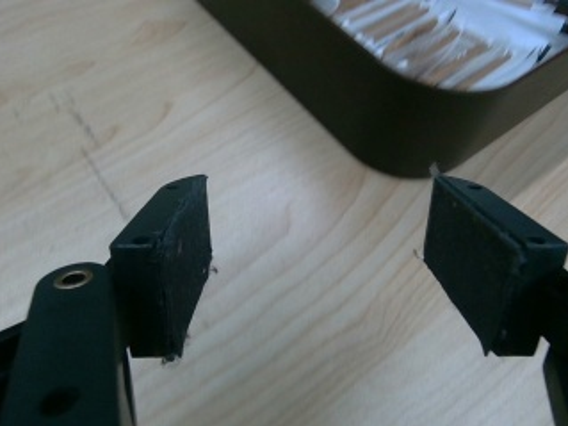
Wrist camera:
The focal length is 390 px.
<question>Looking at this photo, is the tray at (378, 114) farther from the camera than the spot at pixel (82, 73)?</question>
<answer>No</answer>
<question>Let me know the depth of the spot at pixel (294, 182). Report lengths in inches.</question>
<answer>8.0 in</answer>
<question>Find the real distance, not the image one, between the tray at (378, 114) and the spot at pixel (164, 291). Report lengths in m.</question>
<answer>0.138 m</answer>
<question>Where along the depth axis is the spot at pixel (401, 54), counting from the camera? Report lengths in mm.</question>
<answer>180 mm</answer>
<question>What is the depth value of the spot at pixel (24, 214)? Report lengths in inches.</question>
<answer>7.3 in</answer>
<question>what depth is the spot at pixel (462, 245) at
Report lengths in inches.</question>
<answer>3.6 in</answer>
